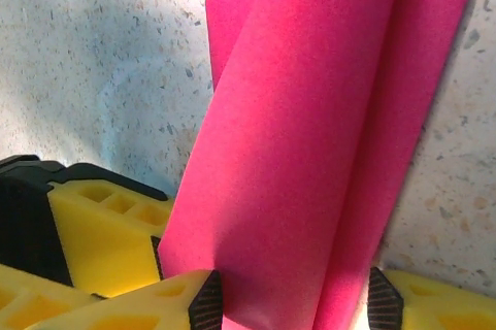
(1) how should the end effector move to reach the pink sheet at x=285, y=177, relative to itself
In centimeters, please. Count right and up and forward as positive.
Solution: [-0.2, 2.9, 0.3]
